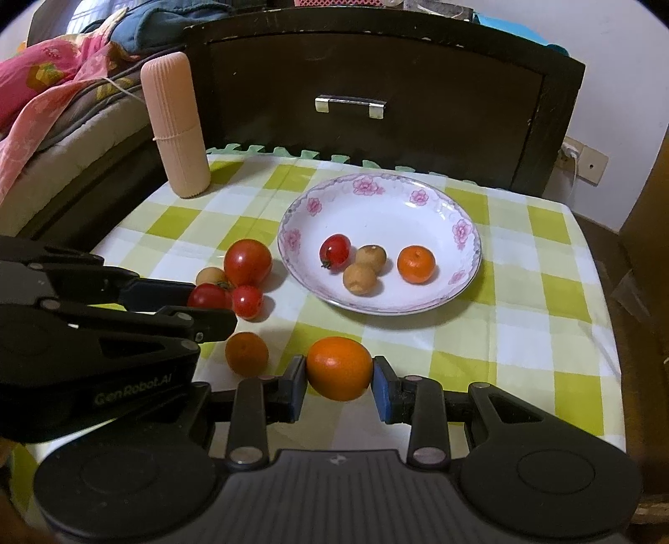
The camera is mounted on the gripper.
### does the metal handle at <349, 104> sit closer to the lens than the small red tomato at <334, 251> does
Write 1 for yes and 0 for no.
0

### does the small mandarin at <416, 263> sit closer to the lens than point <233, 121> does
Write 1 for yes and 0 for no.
1

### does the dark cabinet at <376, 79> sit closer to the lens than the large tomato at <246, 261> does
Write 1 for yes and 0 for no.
0

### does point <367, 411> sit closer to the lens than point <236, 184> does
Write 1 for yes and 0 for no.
1

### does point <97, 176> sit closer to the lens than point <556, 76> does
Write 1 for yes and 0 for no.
0

